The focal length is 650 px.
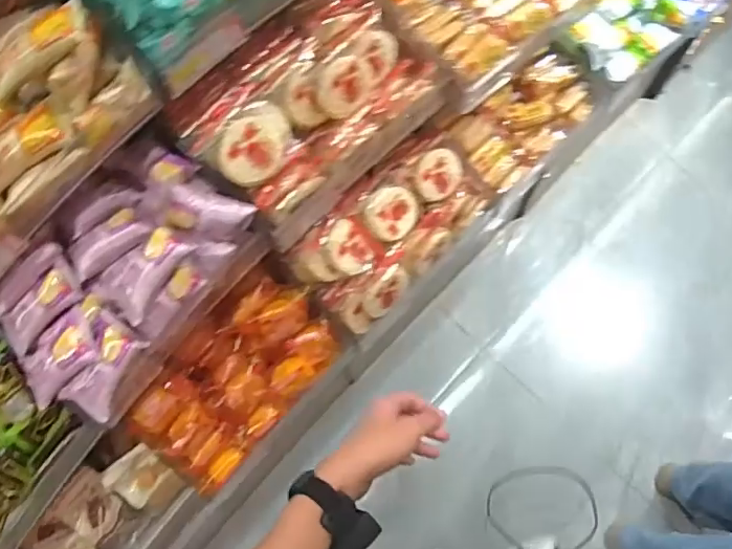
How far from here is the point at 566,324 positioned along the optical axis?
5.093 ft

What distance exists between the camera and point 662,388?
4.918 ft

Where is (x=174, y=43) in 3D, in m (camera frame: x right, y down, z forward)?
(-0.193, -0.233, 0.594)

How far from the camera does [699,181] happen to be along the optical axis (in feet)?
5.406

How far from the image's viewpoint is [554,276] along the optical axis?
1572 mm

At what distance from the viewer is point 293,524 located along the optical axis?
487 millimetres

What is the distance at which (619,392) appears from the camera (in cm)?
150.7

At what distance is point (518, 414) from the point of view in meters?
1.484

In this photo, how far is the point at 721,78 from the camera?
1.696m

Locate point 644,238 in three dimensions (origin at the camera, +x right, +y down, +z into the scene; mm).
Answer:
(730, -116, 1605)

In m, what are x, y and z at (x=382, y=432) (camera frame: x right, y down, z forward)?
(0.014, 0.142, 0.571)

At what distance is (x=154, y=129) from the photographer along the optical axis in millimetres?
717
